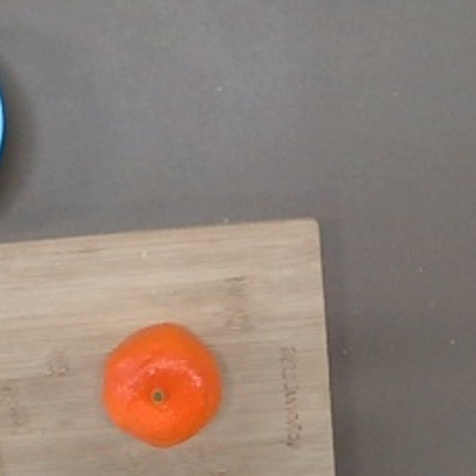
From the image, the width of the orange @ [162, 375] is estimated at 7.0 cm.
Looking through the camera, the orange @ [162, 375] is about 47.8 cm away.
